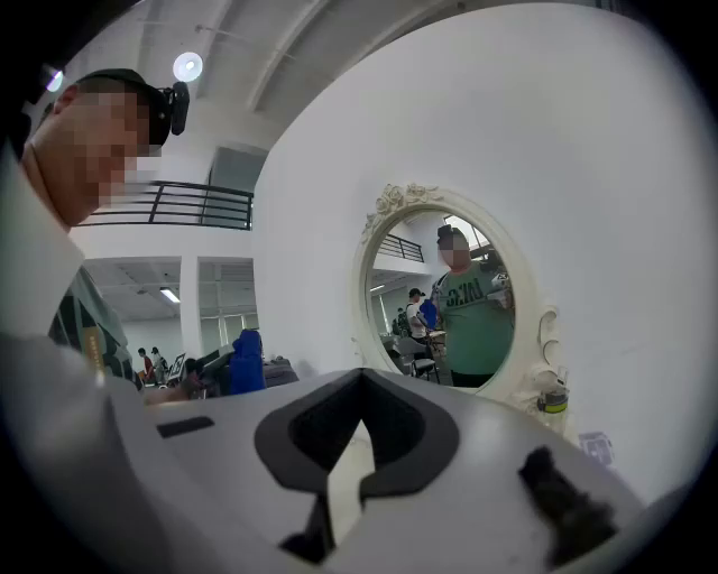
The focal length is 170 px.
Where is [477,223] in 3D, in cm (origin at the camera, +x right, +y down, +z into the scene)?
(26.3, -14.1, 33.4)

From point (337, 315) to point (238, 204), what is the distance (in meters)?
3.080

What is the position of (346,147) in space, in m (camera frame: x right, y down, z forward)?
(-0.082, -0.674, 0.692)

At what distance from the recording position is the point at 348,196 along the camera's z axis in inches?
26.63

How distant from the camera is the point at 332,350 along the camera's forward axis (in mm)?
767

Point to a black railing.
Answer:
[191, 205]

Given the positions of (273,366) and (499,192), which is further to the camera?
(273,366)

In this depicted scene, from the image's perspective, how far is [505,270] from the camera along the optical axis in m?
0.311

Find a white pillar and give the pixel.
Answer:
[189,314]

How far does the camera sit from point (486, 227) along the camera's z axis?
0.319 m

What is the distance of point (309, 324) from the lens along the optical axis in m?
0.929

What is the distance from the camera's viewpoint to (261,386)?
9.76 inches

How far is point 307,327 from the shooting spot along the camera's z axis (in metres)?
0.941

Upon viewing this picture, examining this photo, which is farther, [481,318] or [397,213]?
[397,213]

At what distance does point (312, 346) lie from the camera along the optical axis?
0.919 m

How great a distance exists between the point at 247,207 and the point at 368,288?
3010 millimetres

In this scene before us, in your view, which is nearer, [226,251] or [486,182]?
[486,182]

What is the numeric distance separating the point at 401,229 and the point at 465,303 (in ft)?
1.005

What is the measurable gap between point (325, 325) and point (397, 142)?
0.826 metres
